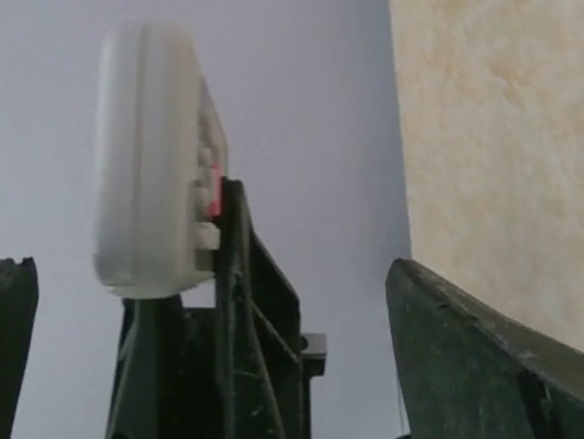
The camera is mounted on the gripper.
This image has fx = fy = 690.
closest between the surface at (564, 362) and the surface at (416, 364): The surface at (564, 362)
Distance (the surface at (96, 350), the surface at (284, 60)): 38.9 centimetres
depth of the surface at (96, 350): 77.9 centimetres
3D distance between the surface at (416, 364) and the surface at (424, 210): 61.6 centimetres
